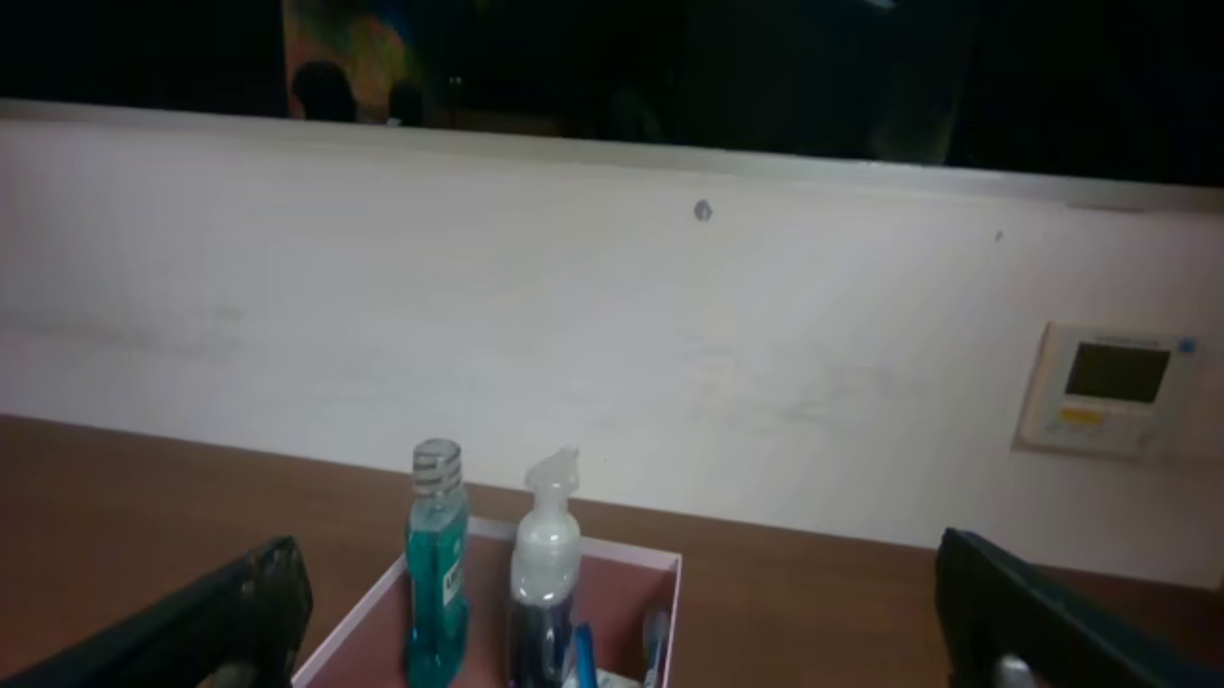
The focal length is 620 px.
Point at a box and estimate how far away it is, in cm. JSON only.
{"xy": [626, 574], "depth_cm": 47.1}
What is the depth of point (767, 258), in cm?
61.8
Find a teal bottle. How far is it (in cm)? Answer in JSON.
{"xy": [435, 652], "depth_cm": 42.6}
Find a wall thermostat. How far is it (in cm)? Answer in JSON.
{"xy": [1112, 375], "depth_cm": 58.8}
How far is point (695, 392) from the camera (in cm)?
66.5
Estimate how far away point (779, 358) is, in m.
0.642
